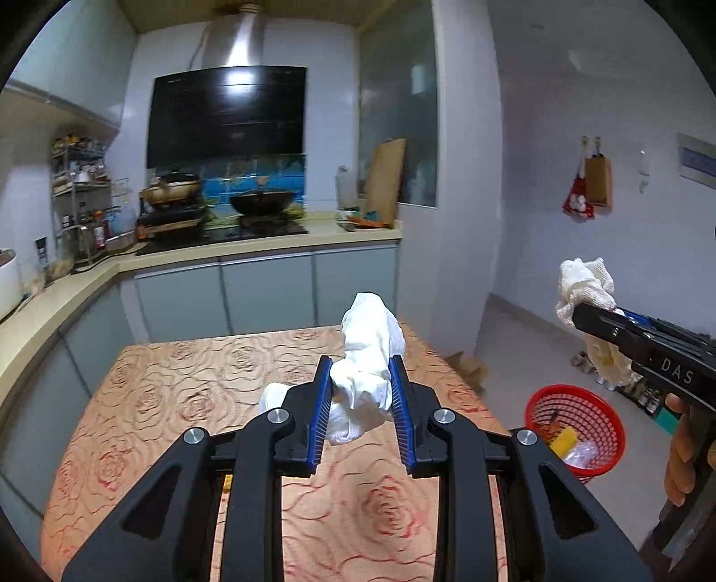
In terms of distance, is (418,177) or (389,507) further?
(418,177)

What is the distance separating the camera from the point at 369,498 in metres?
0.24

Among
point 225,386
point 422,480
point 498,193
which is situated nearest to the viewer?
point 422,480

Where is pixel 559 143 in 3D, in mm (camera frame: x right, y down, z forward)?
(1530, -1167, 1424)

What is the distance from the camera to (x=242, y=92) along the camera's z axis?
3.385 ft

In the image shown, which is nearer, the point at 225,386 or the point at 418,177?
the point at 225,386

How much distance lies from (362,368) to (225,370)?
1.335 feet

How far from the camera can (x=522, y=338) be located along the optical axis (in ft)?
5.95

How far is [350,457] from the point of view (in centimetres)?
29.4

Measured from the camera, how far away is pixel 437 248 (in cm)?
98.1

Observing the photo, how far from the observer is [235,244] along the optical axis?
93.3cm

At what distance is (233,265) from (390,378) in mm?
974

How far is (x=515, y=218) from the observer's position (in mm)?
2035

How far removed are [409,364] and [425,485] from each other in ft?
0.79

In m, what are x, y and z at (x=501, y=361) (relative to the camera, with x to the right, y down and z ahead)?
(0.927, 0.410, 1.572)

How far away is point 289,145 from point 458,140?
0.88m

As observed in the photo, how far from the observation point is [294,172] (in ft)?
4.67
